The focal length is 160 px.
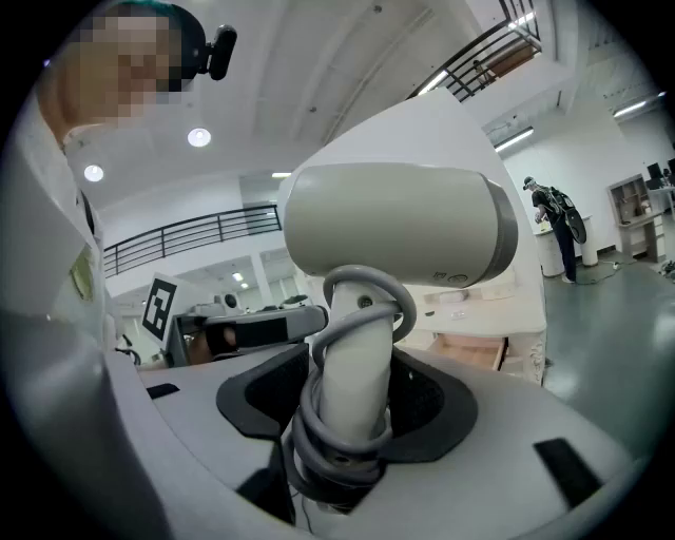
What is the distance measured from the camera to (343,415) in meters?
0.068

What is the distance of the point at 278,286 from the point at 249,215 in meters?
1.998

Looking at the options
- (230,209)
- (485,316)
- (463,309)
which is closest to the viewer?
(485,316)

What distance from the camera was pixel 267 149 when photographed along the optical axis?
346.2 cm

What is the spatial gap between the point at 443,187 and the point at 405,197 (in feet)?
0.081

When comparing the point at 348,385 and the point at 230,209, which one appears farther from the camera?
the point at 230,209

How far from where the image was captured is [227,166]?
307.6 cm

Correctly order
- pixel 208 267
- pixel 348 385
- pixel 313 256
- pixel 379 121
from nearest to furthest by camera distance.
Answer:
pixel 348 385
pixel 313 256
pixel 379 121
pixel 208 267

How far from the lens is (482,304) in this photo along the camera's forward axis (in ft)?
2.115

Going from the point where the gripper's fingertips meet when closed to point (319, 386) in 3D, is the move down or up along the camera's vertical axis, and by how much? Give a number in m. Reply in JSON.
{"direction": "down", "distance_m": 0.024}

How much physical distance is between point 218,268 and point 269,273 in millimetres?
1277

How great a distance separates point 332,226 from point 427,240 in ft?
0.176

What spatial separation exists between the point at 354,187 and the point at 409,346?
0.962m

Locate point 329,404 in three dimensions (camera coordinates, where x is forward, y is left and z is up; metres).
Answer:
(0.072, 0.008, -0.076)

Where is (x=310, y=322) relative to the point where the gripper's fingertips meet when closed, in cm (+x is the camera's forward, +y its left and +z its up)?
(2.8, 2.3, 0.5)

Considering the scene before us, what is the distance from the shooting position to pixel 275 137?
11.391 feet

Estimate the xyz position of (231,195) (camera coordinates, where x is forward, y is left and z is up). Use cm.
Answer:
(347.9, 296.5, 191.2)

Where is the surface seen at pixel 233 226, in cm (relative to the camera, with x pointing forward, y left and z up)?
(342.1, 273.2, 103.9)

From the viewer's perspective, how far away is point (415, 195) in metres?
0.080

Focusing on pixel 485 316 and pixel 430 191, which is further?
pixel 485 316

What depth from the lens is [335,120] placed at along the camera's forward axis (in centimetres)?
373.1

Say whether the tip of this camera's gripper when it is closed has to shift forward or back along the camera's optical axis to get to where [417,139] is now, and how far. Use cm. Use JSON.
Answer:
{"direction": "forward", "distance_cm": 71.5}

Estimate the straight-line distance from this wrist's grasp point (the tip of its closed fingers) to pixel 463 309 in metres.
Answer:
0.875

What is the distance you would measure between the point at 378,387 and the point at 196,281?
493.9 centimetres

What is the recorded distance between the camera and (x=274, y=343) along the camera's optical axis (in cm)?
11.7

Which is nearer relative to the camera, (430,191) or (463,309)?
(430,191)

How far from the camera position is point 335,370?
0.258 ft
